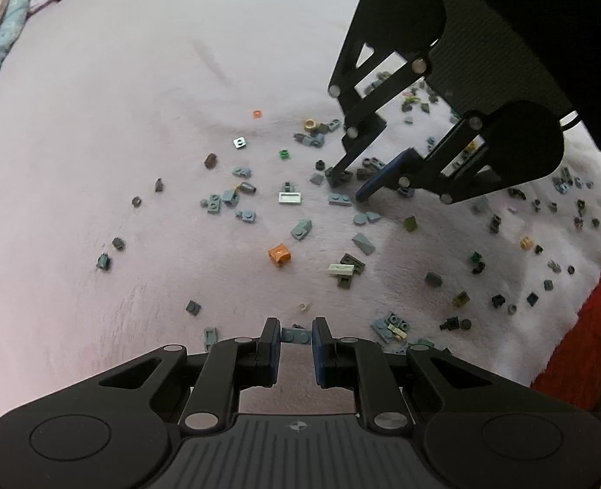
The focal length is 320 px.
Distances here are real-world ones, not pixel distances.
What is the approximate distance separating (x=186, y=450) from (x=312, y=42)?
42.9 cm

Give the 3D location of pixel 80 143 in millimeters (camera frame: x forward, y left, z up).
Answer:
(289, 249, 115)

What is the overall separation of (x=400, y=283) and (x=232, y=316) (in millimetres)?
120

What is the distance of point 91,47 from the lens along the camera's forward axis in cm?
40.3

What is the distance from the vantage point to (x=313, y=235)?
0.775 ft

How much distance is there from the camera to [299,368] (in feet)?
0.64

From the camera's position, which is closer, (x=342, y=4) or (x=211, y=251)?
(x=211, y=251)

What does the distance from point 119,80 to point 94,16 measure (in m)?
0.41

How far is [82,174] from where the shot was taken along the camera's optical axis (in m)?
0.27

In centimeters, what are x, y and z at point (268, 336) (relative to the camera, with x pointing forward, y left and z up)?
(11.5, 1.2, -3.4)

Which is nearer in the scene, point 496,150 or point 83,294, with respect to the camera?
point 496,150

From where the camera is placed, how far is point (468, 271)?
0.738 ft

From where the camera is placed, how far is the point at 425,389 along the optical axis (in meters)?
0.07

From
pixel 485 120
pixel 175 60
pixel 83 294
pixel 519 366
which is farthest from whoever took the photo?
pixel 175 60

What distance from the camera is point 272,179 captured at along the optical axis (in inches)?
10.14

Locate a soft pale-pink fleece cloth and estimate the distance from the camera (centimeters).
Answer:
(119, 96), 32.1 centimeters

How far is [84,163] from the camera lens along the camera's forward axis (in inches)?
10.81

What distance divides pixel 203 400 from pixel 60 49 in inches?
29.20
